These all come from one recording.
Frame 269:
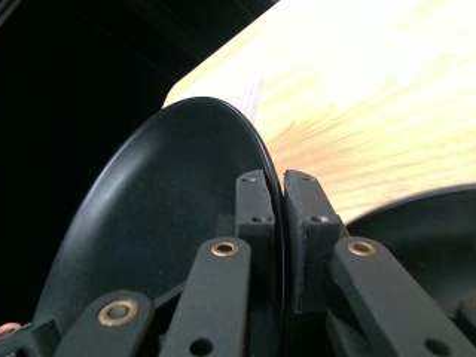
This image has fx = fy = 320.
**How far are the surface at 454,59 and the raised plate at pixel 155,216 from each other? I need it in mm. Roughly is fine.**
212 mm

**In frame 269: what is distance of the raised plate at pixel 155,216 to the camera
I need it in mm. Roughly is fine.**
203 mm

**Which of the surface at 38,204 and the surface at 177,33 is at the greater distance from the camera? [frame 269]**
the surface at 177,33

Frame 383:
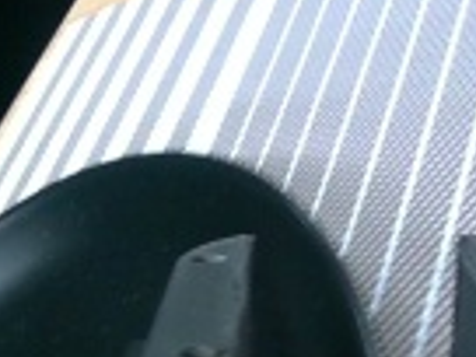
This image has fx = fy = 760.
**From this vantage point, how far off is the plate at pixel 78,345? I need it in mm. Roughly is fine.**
198 mm

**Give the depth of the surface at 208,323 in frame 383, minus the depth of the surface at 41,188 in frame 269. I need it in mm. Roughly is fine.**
-1026 mm

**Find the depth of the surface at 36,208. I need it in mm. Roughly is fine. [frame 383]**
219 mm

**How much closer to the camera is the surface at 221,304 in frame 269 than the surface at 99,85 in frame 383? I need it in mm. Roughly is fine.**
254 mm

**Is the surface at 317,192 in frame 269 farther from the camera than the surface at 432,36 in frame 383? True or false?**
false

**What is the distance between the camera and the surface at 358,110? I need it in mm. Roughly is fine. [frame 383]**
192 mm

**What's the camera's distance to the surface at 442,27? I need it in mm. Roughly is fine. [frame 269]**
215 mm

